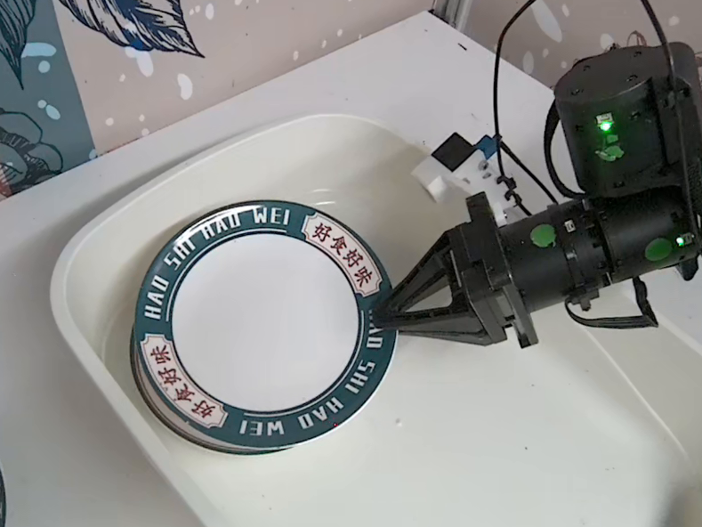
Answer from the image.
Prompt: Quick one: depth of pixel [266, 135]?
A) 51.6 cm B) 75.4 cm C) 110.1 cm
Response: A

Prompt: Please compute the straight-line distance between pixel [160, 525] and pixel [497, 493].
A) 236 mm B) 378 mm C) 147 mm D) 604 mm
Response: A

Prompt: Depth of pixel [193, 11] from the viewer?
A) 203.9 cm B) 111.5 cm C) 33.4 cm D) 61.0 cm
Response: D

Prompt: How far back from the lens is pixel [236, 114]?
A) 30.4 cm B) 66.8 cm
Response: B

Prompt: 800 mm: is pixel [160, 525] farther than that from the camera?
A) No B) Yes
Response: A

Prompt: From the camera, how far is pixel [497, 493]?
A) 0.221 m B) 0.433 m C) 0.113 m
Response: B

